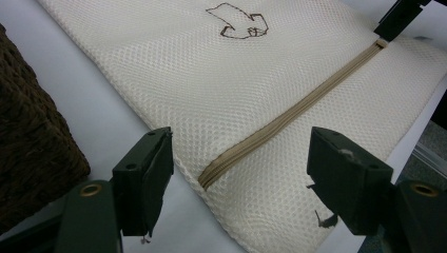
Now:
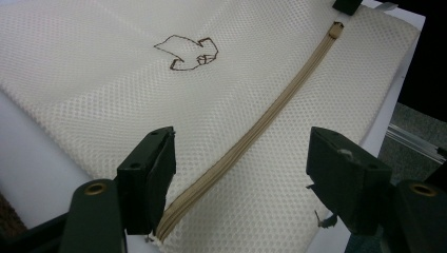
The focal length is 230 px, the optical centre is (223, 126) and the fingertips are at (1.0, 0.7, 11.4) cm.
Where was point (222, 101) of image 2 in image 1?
[271, 74]
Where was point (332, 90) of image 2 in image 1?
[375, 89]
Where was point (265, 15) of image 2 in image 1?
[315, 7]
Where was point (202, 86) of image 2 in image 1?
[252, 57]
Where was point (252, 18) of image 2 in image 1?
[303, 7]
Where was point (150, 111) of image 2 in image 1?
[199, 70]
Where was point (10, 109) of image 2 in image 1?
[69, 47]
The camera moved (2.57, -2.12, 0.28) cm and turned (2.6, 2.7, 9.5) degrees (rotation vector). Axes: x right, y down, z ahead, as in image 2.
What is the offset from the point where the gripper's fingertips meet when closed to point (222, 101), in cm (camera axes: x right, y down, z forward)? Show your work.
Same point in image 1: (271, 74)
Lens distortion: small
With the camera's turn undone = (271, 74) rotated by (-2.6, -2.7, -9.5) degrees = (251, 79)
Disparity in x = 251 − 222 = 29 px
Pixels from centre = 251 − 223 = 28 px
Depth = (focal length × move right − pixels from centre × move ahead) / disparity = (230 × 2.57 − 28 × 0.28) / 29 = (591.1 − 7.84) / 29 = 583.26 / 29 = 20.1 cm
Right of the camera = (x − centre x) × depth / focal length = (222 − 223) × 20.1 / 230 = -0.1 cm
Down from the camera = (y − centre y) × depth / focal length = (101 − 126) × 20.1 / 230 = -2.2 cm
Offset = (right, down, depth) − fingertips = (-0.1, -2.2, 20.1) − (1.0, 0.7, 11.4) = (-1.1, -2.9, 8.7) cm
Would closing now pinch that exact spot? no
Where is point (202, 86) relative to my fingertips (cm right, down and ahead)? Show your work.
Same point in image 1: (252, 57)
Lens distortion: small
With the camera's turn undone = (252, 57) rotated by (-2.6, -2.7, -9.5) degrees = (230, 66)
Disparity in x = 230 − 202 = 28 px
Pixels from centre = 230 − 223 = 7 px
Depth = (focal length × move right − pixels from centre × move ahead) / disparity = (230 × 2.57 − 7 × 0.28) / 28 = (591.1 − 1.96) / 28 = 589.14 / 28 = 21.0 cm
Right of the camera = (x − centre x) × depth / focal length = (202 − 223) × 21.0 / 230 = -1.9 cm
Down from the camera = (y − centre y) × depth / focal length = (86 − 126) × 21.0 / 230 = -3.7 cm
Offset = (right, down, depth) − fingertips = (-1.9, -3.7, 21.0) − (1.0, 0.7, 11.4) = (-2.9, -4.4, 9.6) cm
Would closing now pinch that exact spot? no
